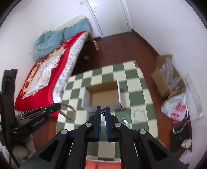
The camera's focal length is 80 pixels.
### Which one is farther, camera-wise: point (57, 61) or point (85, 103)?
point (57, 61)

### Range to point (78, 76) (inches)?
approx. 24.2 inches

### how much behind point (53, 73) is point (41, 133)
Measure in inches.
approx. 8.4 inches

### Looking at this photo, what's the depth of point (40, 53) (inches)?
approx. 56.2 inches

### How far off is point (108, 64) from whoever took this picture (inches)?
approx. 50.1 inches

